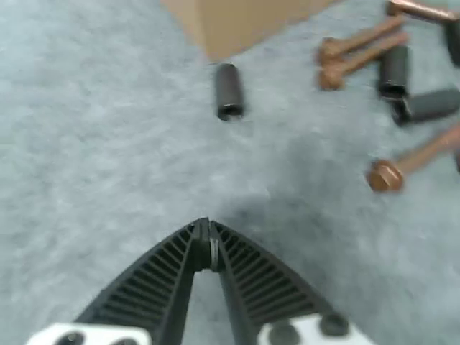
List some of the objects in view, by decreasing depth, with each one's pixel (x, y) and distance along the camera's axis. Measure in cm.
black cylindrical tube: [451, 29], 21.8 cm
copper bolt: [330, 49], 21.3 cm
cardboard box: [223, 29], 21.2 cm
copper bolt: [330, 77], 20.7 cm
black cylindrical tube: [229, 96], 20.3 cm
black cylindrical tube: [392, 84], 19.7 cm
black cylindrical tube: [440, 103], 18.9 cm
copper bolt: [384, 175], 17.2 cm

